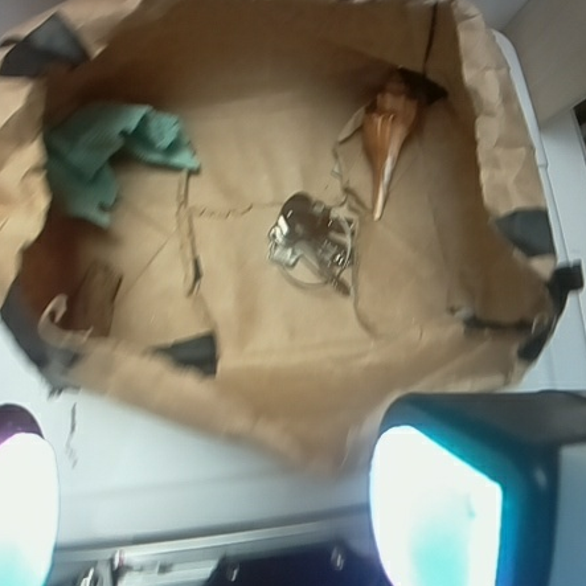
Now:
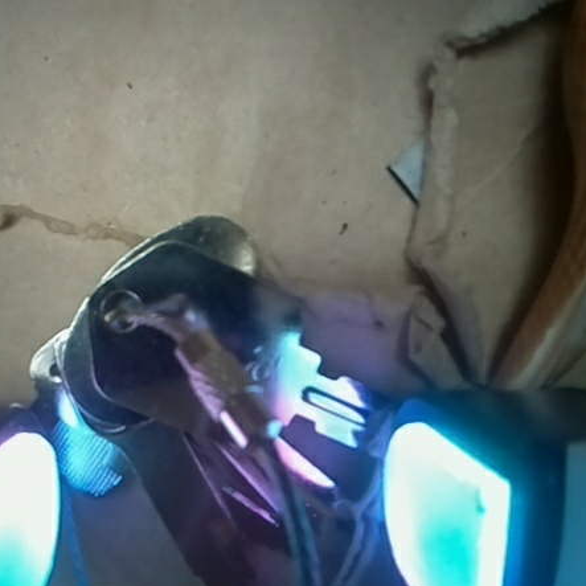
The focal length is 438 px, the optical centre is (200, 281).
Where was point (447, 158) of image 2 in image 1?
[343, 164]
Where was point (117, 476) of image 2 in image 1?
[295, 257]
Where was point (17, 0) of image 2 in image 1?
[236, 157]
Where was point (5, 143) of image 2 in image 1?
[244, 190]
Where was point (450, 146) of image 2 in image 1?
[343, 162]
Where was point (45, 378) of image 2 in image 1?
[271, 239]
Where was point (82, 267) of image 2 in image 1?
[271, 212]
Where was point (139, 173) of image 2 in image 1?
[277, 188]
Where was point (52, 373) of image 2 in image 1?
[273, 237]
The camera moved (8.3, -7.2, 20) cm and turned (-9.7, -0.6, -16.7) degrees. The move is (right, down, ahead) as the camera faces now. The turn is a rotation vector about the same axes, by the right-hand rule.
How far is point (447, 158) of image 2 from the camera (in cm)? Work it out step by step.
Match in image 1: (343, 164)
Lens distortion: too large to triangulate
Depth by eye ≈ 6.0 cm
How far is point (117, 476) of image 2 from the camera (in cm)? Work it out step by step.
Match in image 1: (295, 257)
Lens distortion: small
Without the rotation = (295, 257) rotated by (9.7, 0.6, 16.7) degrees = (315, 212)
Shift in y = 212 − 476 = -264 px
Pixels from centre = 212 − 281 = -69 px
Depth = (focal length × move down − pixels from centre × move ahead) ÷ shift = (438 × (-7.2) − (-69) × 20) ÷ (-264) = (-3153.6 − (-1380)) ÷ (-264) = -1773.6 ÷ (-264) = 6.7 cm
